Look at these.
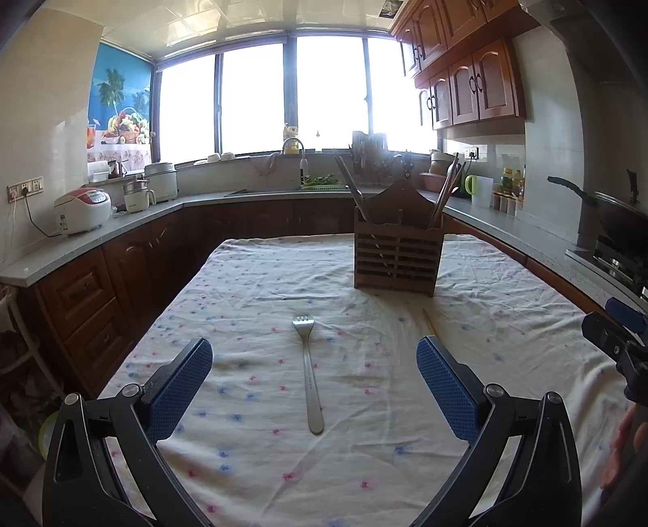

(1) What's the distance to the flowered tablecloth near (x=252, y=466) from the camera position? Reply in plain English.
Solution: Estimated at 15 cm.
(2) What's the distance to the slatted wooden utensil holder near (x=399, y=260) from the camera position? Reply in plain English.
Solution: Depth: 39 cm.
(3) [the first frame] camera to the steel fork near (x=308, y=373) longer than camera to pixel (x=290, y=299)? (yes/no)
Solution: no
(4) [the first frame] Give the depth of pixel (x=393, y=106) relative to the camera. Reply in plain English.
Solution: I'd say 176 cm.
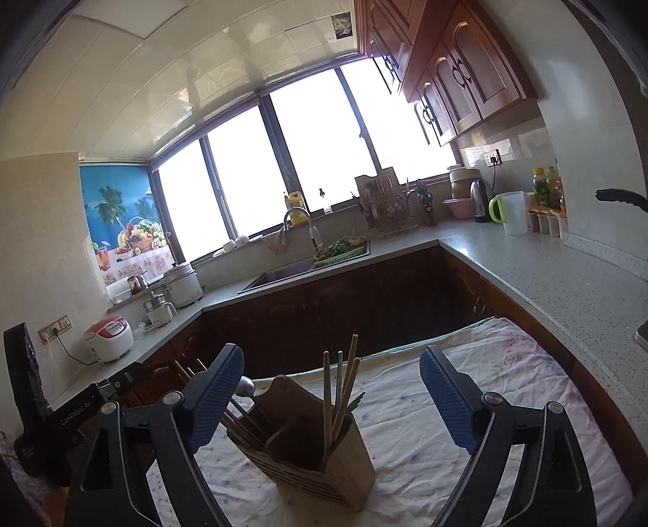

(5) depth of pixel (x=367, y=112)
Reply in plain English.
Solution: Roughly 161 cm from the viewpoint.
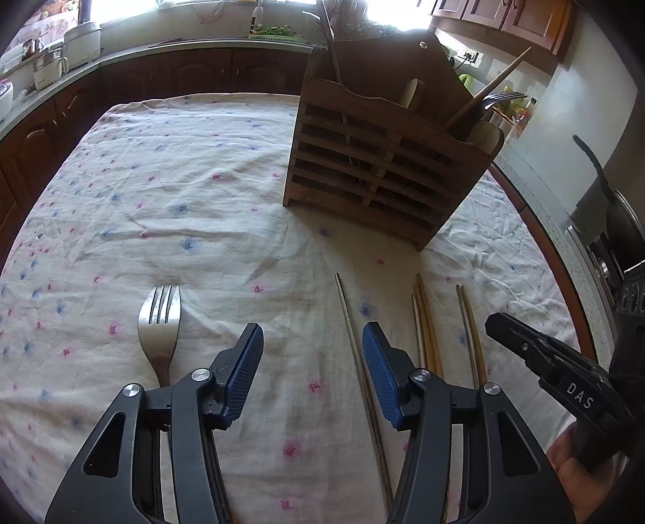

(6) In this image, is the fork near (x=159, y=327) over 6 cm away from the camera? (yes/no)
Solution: yes
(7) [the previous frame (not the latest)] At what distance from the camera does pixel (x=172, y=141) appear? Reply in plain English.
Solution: That's 180 cm.
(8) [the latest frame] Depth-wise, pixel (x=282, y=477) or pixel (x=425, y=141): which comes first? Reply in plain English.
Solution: That's pixel (x=282, y=477).
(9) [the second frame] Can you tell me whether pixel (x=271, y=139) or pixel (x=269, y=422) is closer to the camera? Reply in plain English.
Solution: Looks like pixel (x=269, y=422).
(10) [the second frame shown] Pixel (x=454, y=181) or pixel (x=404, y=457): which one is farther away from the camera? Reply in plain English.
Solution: Pixel (x=454, y=181) is the farther one.
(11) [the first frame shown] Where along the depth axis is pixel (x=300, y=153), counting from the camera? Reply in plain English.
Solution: Its depth is about 175 cm.
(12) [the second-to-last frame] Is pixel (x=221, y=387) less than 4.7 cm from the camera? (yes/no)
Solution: no
